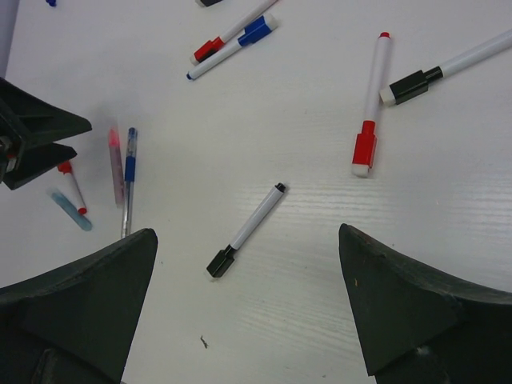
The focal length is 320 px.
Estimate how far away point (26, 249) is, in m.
0.481
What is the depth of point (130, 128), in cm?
38.1
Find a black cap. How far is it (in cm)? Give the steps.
Pixel: (221, 263)
Edges: (211, 275), (232, 248)
Size in pixels = √((232 - 211)² + (275 - 248)²) = 34 px
True size ≈ 3.1 cm
Depth = focal length × true size / size in pixels = 320 × 3.1 / 34 = 29.2 cm
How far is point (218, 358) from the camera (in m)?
0.281
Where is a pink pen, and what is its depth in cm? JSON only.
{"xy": [114, 144], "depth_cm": 39.6}
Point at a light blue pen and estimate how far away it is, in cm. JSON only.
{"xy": [132, 132], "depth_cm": 38.0}
